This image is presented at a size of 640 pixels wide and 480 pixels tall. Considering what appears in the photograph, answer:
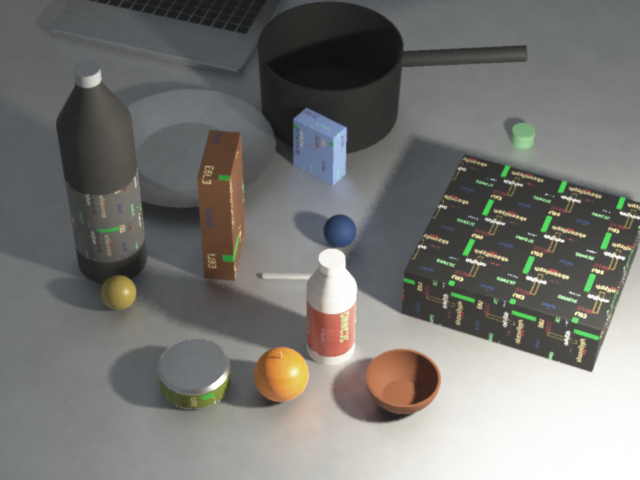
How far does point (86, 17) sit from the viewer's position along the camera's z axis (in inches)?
87.48

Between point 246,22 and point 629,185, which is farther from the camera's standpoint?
point 246,22

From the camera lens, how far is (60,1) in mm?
2270

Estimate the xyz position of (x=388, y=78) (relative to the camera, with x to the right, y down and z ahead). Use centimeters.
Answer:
(9.2, -21.7, 197.2)

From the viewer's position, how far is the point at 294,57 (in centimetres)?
212.8

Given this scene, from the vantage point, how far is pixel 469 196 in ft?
6.089

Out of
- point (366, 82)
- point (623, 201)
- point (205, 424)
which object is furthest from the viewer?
point (366, 82)

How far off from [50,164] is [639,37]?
897mm

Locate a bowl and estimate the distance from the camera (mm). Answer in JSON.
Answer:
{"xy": [403, 380], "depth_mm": 1741}

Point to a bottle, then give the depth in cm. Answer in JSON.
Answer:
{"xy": [330, 310], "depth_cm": 169.2}

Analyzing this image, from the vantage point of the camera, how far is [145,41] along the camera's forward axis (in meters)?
2.182

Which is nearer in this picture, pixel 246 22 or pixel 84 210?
pixel 84 210

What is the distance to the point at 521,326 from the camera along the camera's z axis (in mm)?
1750

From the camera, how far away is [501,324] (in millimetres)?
1761

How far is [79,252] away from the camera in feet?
6.022

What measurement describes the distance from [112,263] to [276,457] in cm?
34.1

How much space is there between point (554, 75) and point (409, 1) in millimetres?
272

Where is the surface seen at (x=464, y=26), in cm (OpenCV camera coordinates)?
(21.9, -32.4, 223.2)

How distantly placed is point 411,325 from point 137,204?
0.367 meters
